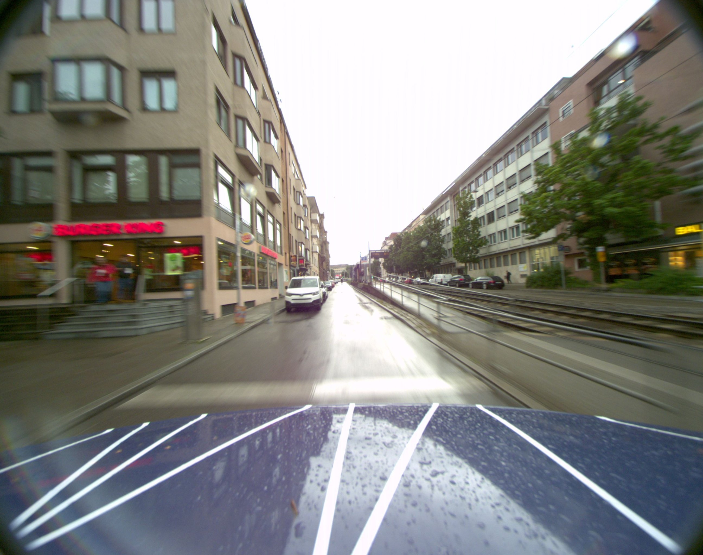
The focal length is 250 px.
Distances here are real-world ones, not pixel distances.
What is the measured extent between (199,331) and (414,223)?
251 feet

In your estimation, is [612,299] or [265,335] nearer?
[265,335]

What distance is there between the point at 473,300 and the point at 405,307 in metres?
7.62

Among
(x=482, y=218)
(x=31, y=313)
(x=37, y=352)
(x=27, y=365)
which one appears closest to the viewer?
(x=27, y=365)

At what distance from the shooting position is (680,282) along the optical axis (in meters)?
12.7

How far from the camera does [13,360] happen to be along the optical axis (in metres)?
5.49

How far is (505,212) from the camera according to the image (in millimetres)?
31847

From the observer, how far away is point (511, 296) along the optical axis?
16.3m

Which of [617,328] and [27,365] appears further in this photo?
[617,328]

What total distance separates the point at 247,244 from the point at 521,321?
12456 mm

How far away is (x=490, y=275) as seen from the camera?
99.9ft

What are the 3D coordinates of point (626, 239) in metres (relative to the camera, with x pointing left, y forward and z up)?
(-18.93, 17.06, 2.82)

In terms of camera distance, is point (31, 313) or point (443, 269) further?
point (443, 269)

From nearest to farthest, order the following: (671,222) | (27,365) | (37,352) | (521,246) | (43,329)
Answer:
(27,365) → (37,352) → (43,329) → (671,222) → (521,246)

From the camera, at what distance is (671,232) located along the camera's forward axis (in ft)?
52.2

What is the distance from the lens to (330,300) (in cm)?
1905

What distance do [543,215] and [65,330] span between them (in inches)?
1033

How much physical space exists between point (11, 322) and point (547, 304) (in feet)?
68.8

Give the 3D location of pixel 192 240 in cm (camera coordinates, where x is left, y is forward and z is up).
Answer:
(632, 974, 156)

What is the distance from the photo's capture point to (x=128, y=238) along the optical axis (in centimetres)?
958

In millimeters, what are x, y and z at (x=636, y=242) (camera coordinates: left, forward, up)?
(-19604, 17048, 2632)

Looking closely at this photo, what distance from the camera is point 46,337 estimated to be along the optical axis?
270 inches

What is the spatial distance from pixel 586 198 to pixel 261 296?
21.0 m
